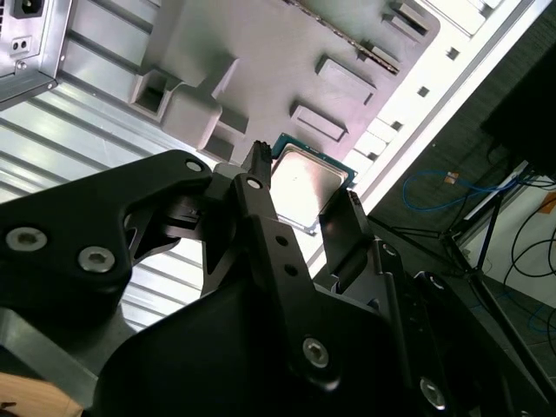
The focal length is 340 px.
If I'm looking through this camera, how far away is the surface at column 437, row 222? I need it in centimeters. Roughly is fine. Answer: 145 cm.
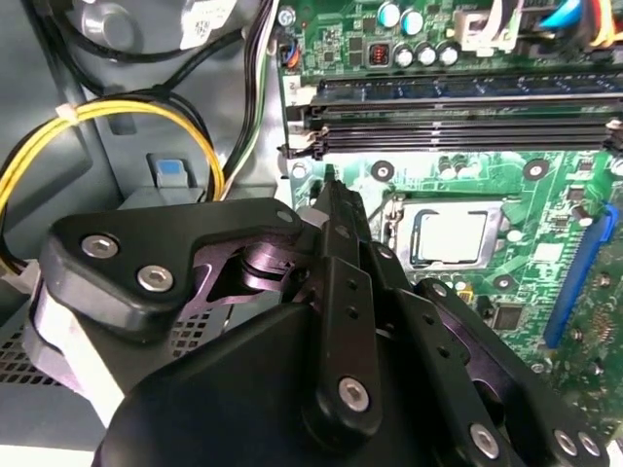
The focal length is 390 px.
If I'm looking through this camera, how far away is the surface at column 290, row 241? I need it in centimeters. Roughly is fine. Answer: 11 cm.
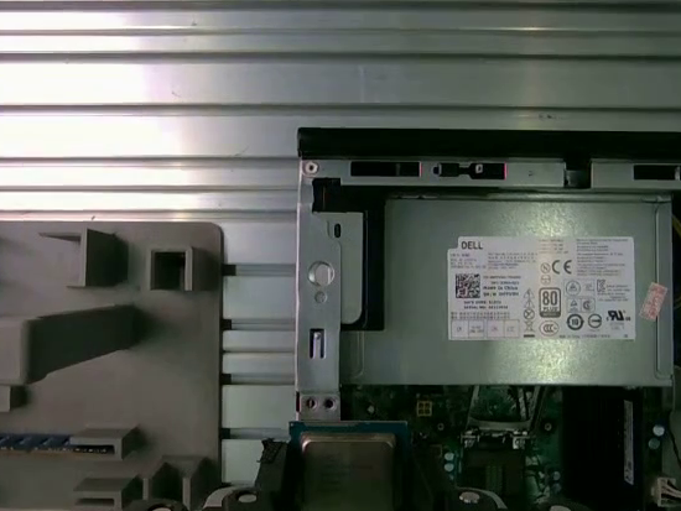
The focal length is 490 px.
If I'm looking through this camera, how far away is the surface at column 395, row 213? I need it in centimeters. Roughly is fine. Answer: 20 cm.
